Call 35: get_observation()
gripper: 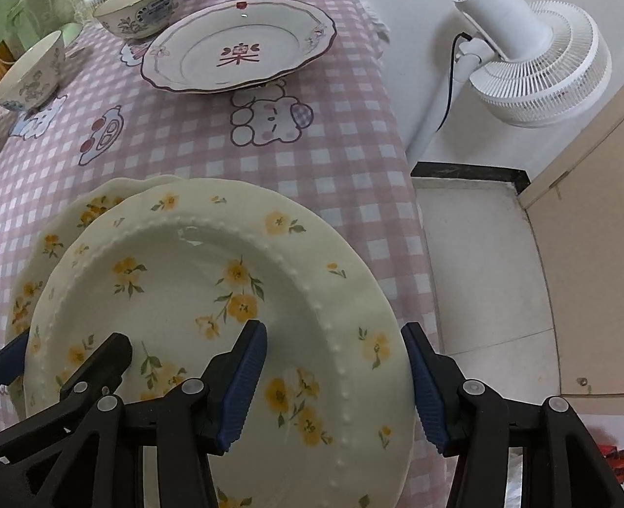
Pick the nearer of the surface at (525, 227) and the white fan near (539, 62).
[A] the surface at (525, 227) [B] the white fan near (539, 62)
B
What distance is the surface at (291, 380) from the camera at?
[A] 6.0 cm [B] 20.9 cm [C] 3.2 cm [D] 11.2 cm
D
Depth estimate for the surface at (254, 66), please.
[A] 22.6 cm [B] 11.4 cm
A
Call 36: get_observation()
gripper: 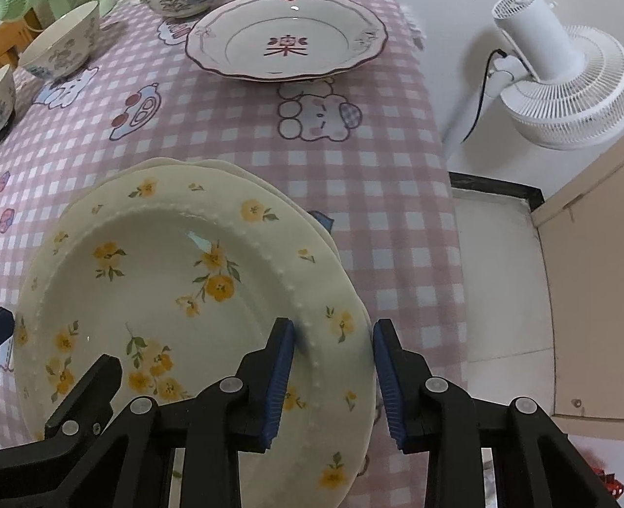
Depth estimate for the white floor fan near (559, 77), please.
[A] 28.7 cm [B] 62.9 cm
A
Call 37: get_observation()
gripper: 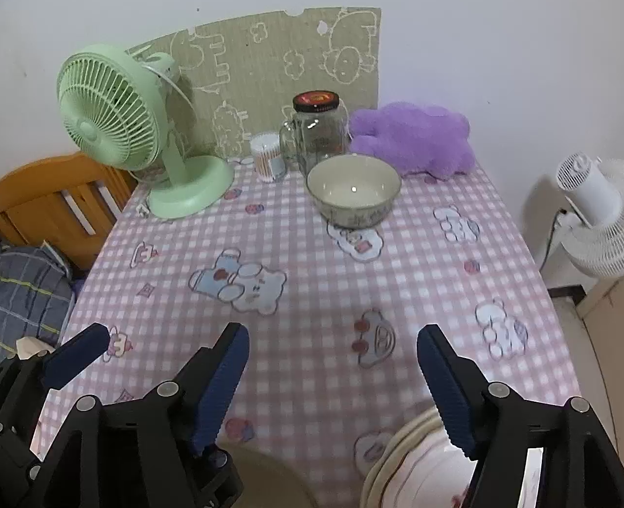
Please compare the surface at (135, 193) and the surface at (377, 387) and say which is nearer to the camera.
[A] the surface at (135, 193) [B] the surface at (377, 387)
B
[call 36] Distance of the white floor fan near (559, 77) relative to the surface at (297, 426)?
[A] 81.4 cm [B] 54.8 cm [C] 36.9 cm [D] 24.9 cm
B
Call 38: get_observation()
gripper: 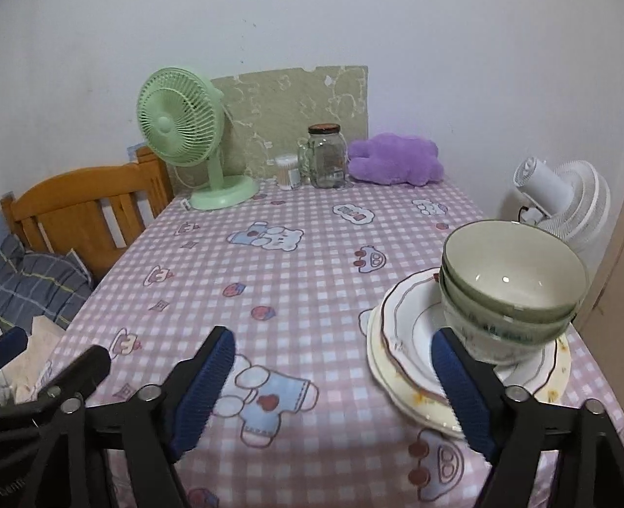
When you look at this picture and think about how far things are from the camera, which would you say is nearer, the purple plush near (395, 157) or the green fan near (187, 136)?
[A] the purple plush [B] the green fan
B
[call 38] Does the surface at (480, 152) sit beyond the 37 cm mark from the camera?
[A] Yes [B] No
A
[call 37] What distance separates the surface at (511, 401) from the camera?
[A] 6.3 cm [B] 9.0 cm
A
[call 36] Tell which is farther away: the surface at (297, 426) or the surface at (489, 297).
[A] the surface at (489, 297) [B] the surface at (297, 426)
A
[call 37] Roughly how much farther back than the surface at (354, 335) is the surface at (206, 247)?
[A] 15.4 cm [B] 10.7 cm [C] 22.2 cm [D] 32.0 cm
B
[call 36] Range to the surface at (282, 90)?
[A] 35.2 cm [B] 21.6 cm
B
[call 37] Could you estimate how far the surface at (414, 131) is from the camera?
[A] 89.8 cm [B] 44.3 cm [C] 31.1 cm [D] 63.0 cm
B
